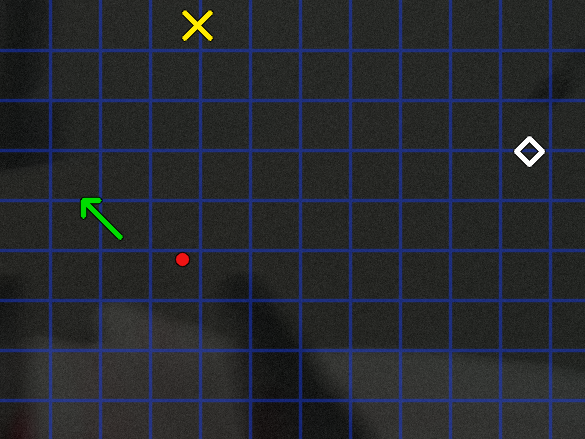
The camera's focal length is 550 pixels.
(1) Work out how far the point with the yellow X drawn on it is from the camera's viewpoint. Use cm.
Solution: 51.3
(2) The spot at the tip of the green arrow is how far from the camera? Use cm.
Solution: 18.3
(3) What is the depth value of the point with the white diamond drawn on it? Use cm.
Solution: 40.9
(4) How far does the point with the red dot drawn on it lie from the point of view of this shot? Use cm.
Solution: 17.9
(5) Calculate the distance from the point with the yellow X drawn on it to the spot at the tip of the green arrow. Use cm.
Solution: 37.1
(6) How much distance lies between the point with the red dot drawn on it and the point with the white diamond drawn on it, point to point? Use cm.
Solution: 29.8
